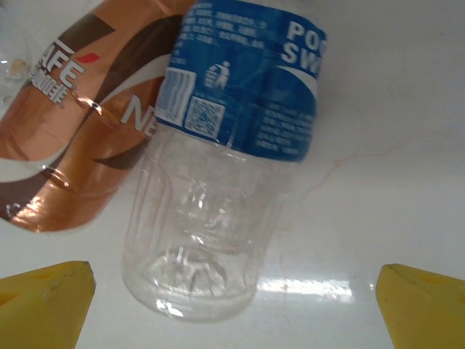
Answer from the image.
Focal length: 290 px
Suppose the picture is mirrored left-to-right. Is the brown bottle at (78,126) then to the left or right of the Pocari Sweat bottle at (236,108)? Right.
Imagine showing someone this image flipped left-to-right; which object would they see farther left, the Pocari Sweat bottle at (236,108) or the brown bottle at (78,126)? The Pocari Sweat bottle.
